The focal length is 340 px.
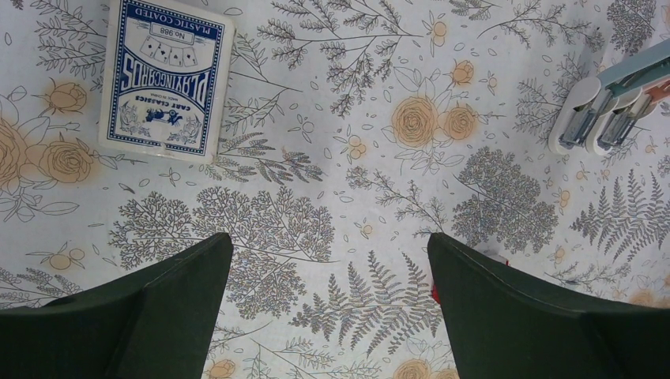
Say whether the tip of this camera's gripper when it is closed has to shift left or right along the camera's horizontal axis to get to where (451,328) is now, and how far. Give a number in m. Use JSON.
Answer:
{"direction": "right", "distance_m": 0.043}

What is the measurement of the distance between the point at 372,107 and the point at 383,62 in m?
0.034

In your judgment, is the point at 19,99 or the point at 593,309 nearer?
the point at 593,309

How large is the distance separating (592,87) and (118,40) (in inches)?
13.76

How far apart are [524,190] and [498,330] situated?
0.860ft

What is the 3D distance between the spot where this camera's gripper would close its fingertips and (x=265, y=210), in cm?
11.3

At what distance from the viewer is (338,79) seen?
244 millimetres

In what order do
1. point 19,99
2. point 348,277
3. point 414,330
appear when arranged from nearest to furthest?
point 19,99, point 348,277, point 414,330

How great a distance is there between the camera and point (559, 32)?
11.22 inches

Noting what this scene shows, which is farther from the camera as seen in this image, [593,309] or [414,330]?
[414,330]

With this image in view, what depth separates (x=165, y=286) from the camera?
0.090m

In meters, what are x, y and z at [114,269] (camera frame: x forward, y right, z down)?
(0.231, -0.152, 0.053)

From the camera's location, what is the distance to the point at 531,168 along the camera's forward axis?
0.307 meters

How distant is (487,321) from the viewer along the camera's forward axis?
92 mm

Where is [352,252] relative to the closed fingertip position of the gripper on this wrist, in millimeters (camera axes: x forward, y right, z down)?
(128, 15, 29)

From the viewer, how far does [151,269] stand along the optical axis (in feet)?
0.321

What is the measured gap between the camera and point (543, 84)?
11.47 inches

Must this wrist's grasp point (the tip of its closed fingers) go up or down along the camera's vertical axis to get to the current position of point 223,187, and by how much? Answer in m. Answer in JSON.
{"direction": "up", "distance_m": 0.023}

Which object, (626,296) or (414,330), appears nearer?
(414,330)

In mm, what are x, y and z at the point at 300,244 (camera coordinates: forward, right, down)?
(264, -28, 40)

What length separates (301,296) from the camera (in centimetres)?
27.3

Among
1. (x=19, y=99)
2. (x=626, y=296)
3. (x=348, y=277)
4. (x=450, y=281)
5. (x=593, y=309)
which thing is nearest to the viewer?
(x=593, y=309)

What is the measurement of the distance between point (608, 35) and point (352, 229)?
0.286 metres

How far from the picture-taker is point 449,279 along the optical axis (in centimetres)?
12.3

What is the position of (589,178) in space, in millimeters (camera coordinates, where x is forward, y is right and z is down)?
(329, 248, -14)

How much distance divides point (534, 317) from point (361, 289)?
0.223 meters

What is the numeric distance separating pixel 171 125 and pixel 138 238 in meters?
0.084
